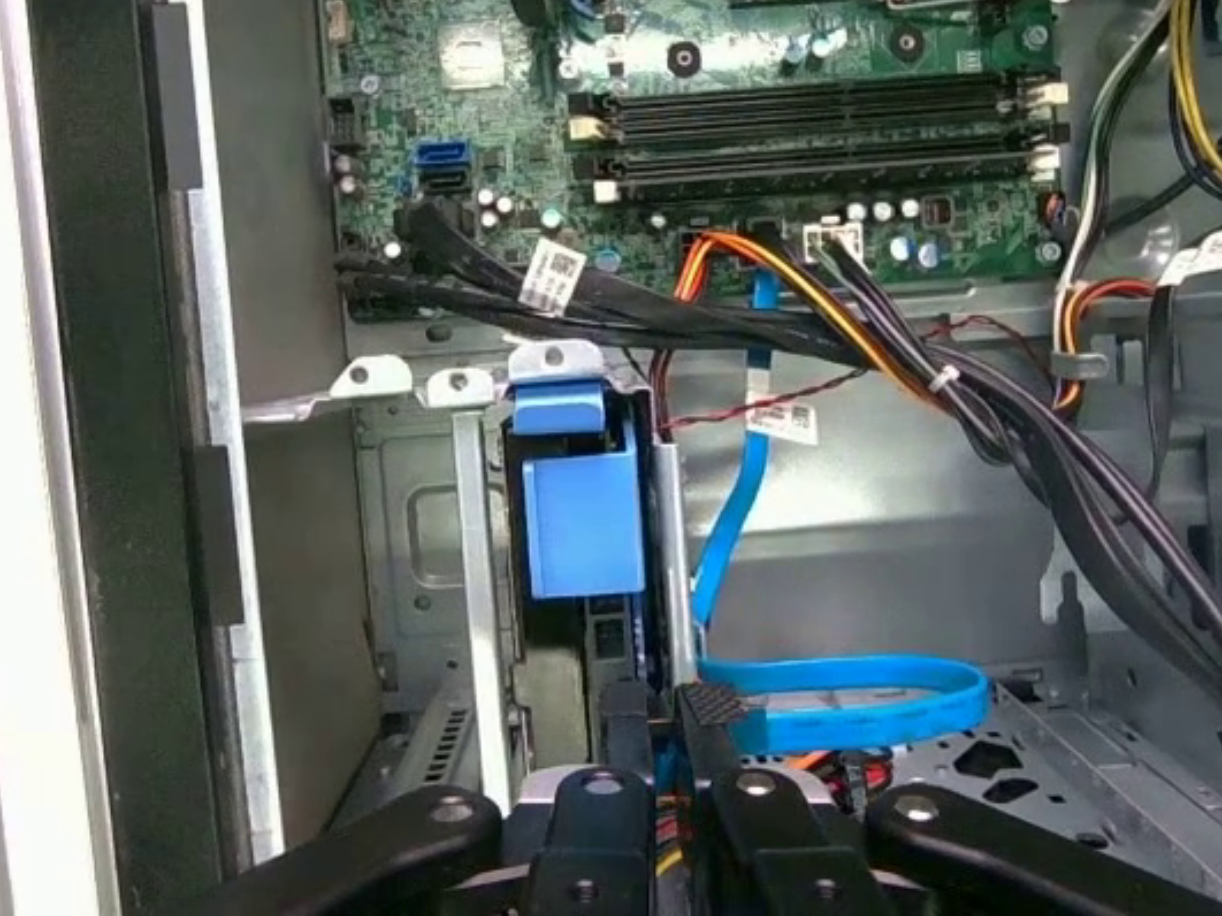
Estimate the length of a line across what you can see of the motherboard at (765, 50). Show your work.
Physical size ≈ 24.5 cm
Edges: (323, 50), (1052, 50)
Size in pixels = 1052 - 323 = 729 px
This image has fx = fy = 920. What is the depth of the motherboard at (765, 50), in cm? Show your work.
Distance from the camera = focal length × physical size / size in pixels = 920 × 24.5 / 729 = 30.9 cm
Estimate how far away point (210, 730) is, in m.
0.156
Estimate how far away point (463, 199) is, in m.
0.305
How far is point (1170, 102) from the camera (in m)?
0.288
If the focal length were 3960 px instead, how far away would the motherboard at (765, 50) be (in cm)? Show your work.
Distance from the camera = focal length × physical size / size in pixels = 3960 × 24.5 / 729 = 133.1 cm
